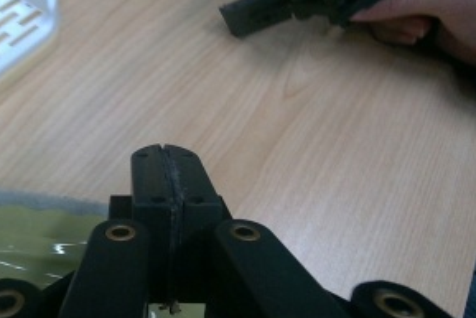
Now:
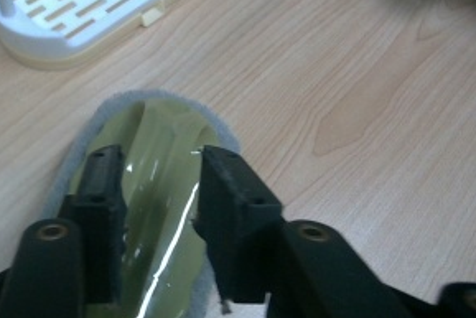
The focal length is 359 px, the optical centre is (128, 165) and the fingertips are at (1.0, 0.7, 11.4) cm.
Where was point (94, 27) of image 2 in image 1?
out of view
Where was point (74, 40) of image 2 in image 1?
out of view
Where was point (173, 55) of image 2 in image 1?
[6, 152]
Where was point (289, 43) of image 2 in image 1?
[145, 119]
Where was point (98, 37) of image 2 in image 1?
out of view
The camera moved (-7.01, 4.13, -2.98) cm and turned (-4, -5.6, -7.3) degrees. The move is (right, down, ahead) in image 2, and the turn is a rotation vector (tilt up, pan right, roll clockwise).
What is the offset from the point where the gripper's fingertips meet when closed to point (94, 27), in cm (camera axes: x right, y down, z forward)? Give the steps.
Same point in image 1: out of view, so can't triangulate
Estimated depth ≈ 20.5 cm
Right of the camera = (x - centre x) * depth / focal length = (94 - 128) * 20.5 / 359 = -1.9 cm
Down from the camera = (y - centre y) * depth / focal length = (27 - 165) * 20.5 / 359 = -7.9 cm
From the fingertips = (right, down, depth) - fingertips = (-1.9, -7.9, 20.5) - (1.0, 0.7, 11.4) = (-2.9, -8.6, 9.1) cm
Is that point where the fingertips would close? no
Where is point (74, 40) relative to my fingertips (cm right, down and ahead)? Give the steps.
Same point in image 1: out of view, so can't triangulate
Estimated depth ≈ 19.9 cm
Right of the camera = (x - centre x) * depth / focal length = (74 - 128) * 19.9 / 359 = -3.0 cm
Down from the camera = (y - centre y) * depth / focal length = (40 - 165) * 19.9 / 359 = -6.9 cm
From the fingertips = (right, down, depth) - fingertips = (-3.0, -6.9, 19.9) - (1.0, 0.7, 11.4) = (-4.0, -7.6, 8.5) cm
Is that point where the fingertips would close? no
